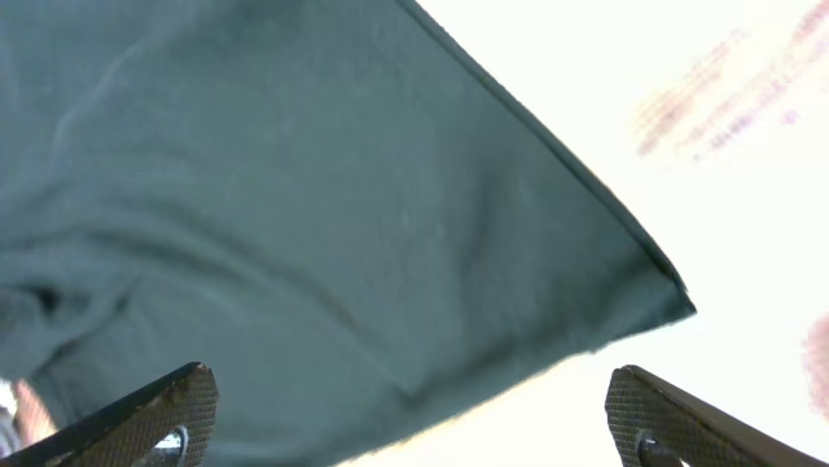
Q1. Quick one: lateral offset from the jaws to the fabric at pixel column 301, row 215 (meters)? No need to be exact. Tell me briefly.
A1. 0.06 metres left to line up with the fabric.

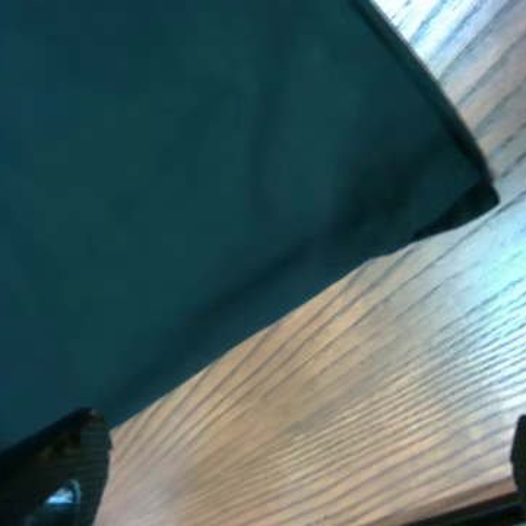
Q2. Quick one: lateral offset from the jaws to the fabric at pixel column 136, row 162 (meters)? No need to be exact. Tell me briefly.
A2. 0.08 metres left to line up with the fabric.

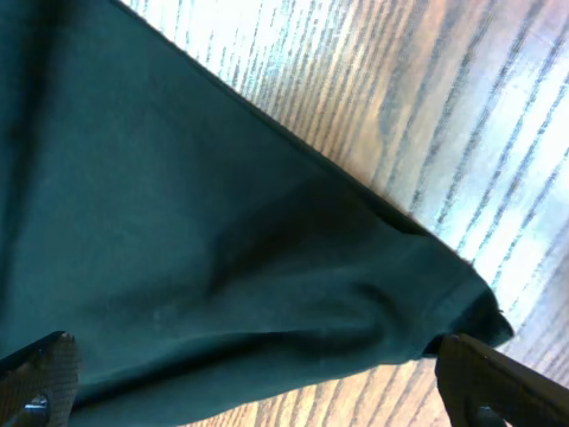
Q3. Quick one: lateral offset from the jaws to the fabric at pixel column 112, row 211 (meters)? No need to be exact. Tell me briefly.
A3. 0.06 metres left to line up with the fabric.

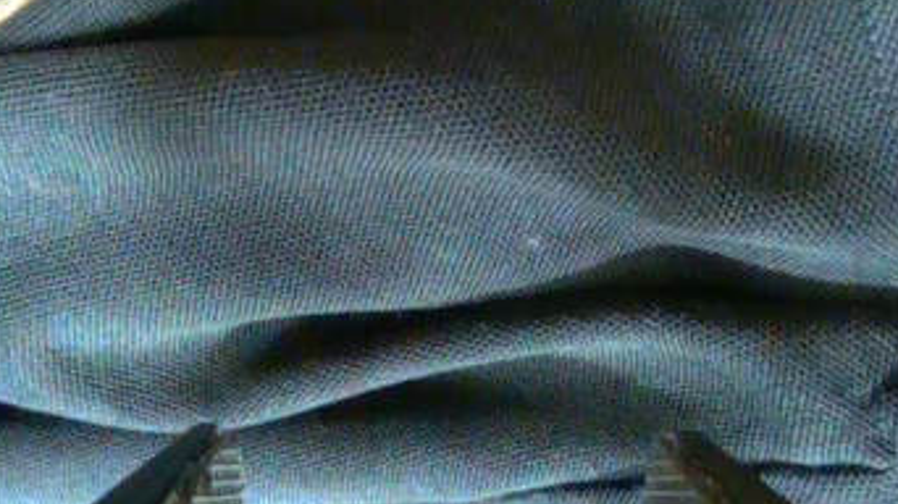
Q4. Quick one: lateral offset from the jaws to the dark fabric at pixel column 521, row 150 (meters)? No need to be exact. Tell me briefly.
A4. 0.01 metres right to line up with the dark fabric.

